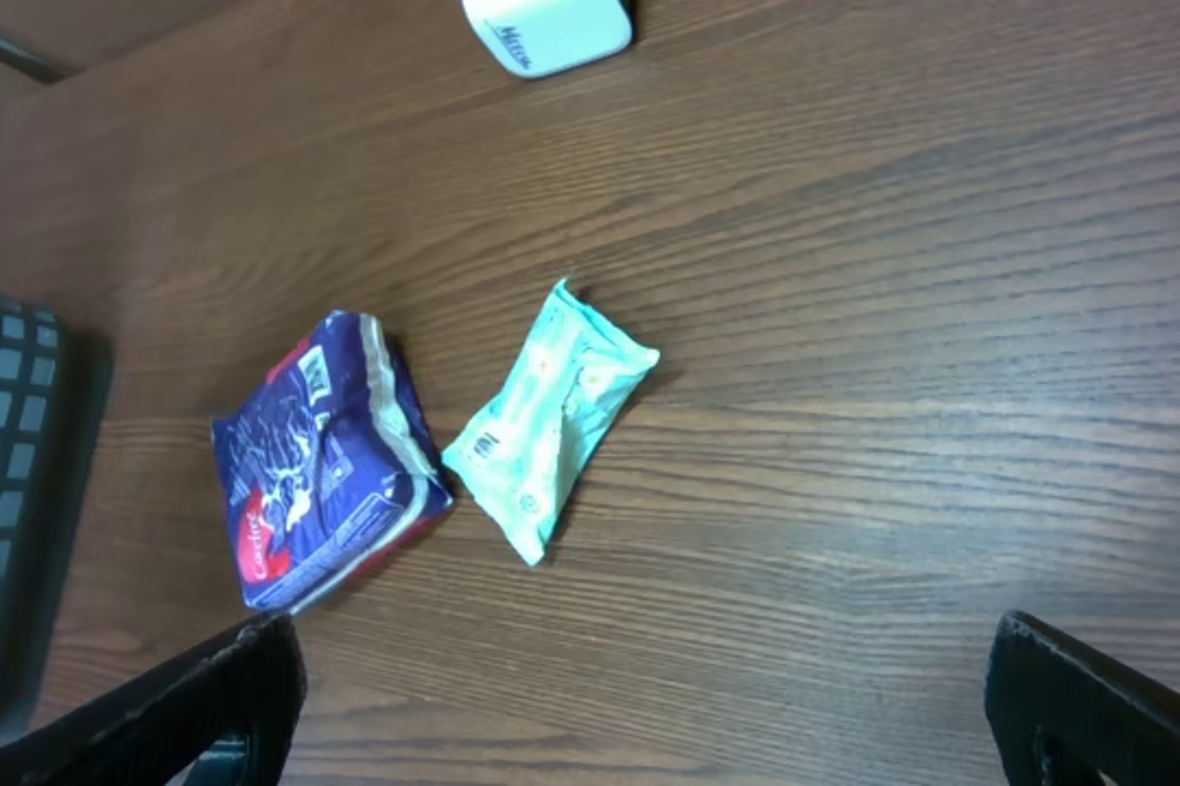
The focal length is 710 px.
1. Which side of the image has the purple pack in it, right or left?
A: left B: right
A
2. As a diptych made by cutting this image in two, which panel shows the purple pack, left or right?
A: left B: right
A
